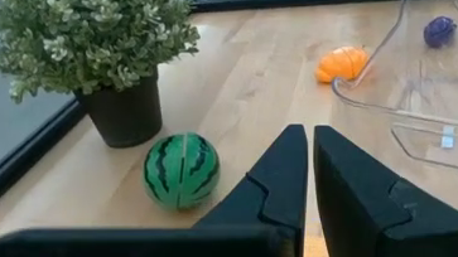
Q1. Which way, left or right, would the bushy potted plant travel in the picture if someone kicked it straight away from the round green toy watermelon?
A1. left

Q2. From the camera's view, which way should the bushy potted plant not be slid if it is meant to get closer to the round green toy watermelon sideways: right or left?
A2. left

